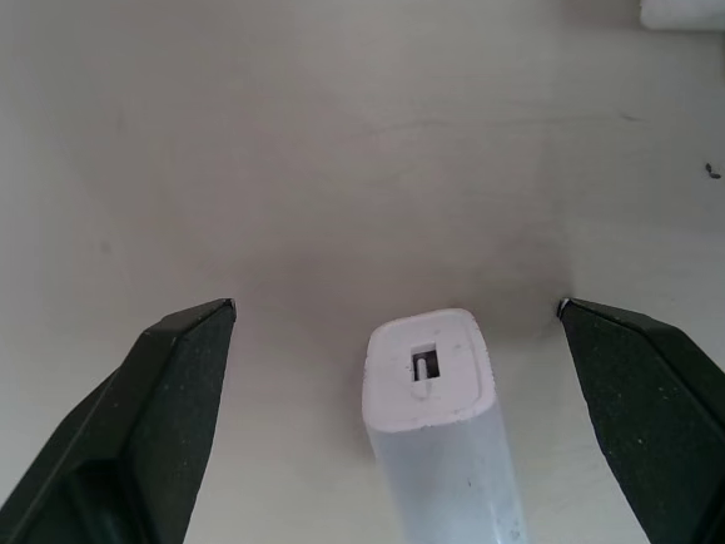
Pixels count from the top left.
From the lens, the charger at pixel x=432, y=402 is about 3.4 inches away.
Looking through the camera, pixel x=392, y=349 is about 3.9 inches away.
The distance between the camera and pixel x=456, y=377 comes out to 3.6 inches.
The camera depth at pixel x=501, y=198 is 4.0 inches.
The estimated depth of pixel x=584, y=68 from the camera is 3.6 inches.
